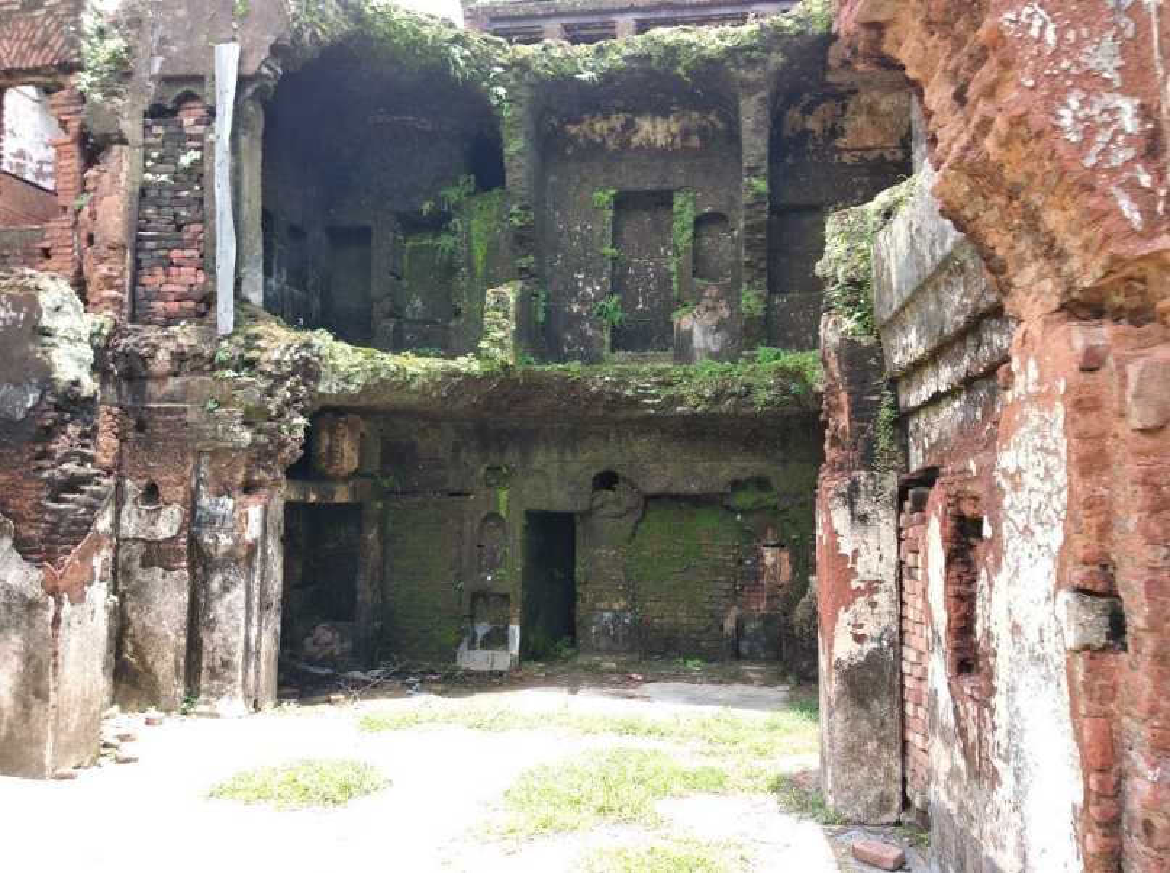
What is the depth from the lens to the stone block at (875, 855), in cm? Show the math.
Edges: (851, 848), (906, 861)
Real span parallel to the image plane: about 29.4 cm
Apparent span = sqrt((906 - 851)^2 + (861 - 848)^2) = 57 px
Focal length: about 960 px
Depth = focal length * real span / apparent span = 960 * 29.4 / 57 = 495.2 cm
